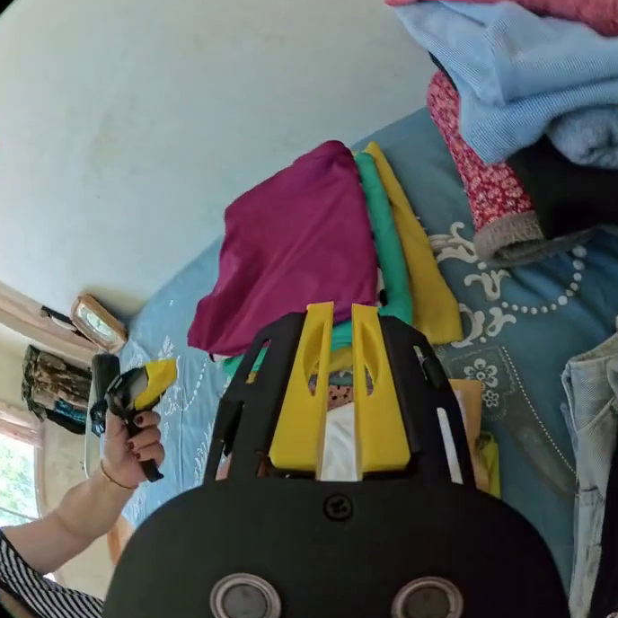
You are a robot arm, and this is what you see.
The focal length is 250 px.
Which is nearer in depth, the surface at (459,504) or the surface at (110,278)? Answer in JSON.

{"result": "surface at (459,504)"}

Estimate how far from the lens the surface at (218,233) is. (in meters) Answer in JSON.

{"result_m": 0.803}

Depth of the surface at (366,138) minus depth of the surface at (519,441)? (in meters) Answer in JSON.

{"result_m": 0.335}

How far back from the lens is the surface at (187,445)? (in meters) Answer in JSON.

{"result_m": 0.539}

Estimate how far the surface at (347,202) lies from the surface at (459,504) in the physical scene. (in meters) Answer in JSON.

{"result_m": 0.319}

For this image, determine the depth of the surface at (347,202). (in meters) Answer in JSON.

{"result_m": 0.303}

